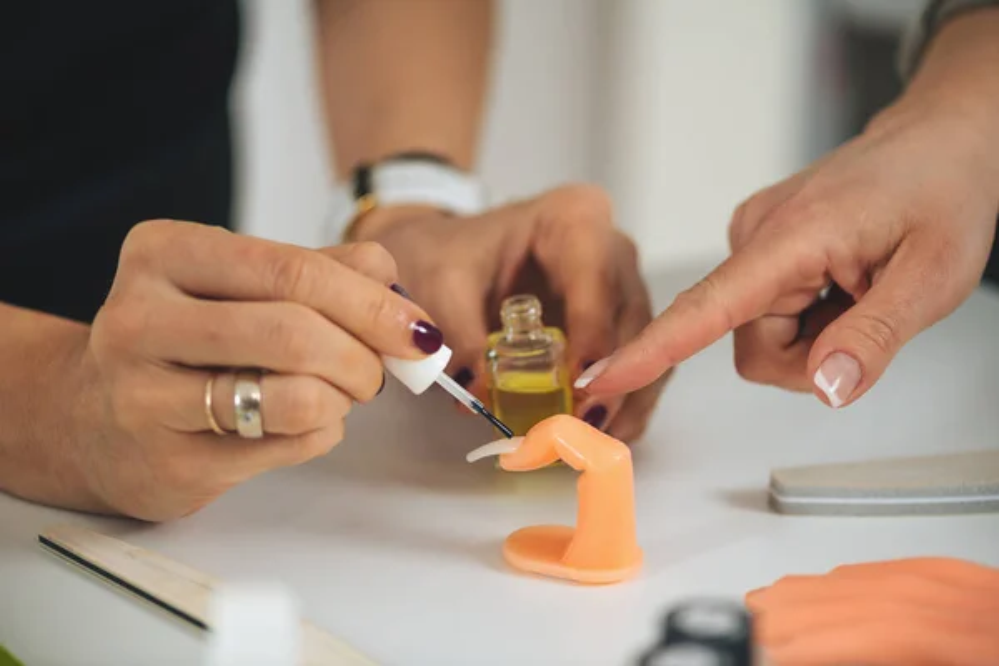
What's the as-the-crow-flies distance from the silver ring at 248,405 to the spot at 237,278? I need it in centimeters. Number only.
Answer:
4.3
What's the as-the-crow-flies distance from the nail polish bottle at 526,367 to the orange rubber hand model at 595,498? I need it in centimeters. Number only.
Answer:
9.0
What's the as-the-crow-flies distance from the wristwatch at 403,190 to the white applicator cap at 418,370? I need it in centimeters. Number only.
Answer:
25.7
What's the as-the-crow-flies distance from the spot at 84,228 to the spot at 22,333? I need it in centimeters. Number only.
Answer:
23.0
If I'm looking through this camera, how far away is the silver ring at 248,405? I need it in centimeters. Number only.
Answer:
56.9
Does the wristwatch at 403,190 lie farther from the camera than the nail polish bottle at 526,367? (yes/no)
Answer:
Yes
